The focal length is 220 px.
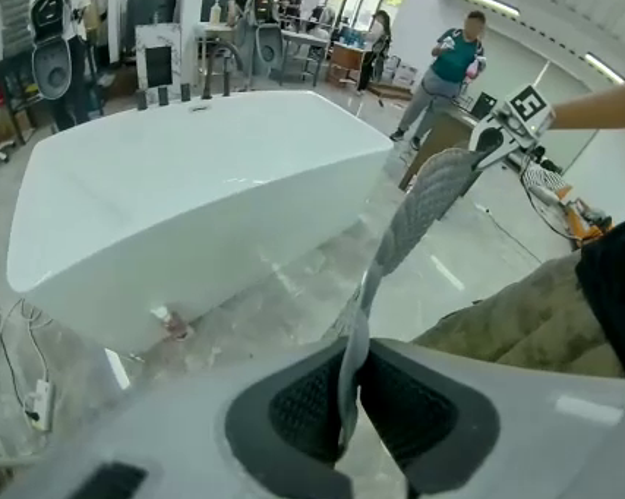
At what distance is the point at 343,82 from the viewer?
3442 millimetres

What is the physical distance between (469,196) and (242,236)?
7.696ft

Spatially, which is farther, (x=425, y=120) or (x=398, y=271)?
(x=425, y=120)

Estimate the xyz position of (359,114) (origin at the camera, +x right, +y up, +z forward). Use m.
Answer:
(0.598, 1.869, 2.681)

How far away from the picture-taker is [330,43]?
305.3 cm

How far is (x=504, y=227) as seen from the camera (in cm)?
178.1

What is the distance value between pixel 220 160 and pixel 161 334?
67.4 cm

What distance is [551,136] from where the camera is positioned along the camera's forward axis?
102.29 inches

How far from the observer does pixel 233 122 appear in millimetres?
807

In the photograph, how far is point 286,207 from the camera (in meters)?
0.767

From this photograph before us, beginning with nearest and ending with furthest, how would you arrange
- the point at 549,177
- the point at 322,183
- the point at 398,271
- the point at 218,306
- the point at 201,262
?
the point at 201,262
the point at 322,183
the point at 218,306
the point at 398,271
the point at 549,177

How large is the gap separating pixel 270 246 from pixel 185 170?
0.420 metres

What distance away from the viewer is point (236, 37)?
170.4 centimetres

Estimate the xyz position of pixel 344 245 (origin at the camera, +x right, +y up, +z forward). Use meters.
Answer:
(0.186, 0.025, 1.275)

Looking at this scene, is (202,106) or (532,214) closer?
(202,106)

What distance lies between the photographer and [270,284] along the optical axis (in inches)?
41.39

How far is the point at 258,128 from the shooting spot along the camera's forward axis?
2.656 ft

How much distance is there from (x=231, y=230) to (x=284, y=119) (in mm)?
588

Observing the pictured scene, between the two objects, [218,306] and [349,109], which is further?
[349,109]

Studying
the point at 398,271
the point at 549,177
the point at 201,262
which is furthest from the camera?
the point at 549,177

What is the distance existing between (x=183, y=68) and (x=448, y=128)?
2994 millimetres

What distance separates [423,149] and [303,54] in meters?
3.000

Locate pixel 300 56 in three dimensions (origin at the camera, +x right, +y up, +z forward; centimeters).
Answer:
(-31.6, 307.5, 283.6)
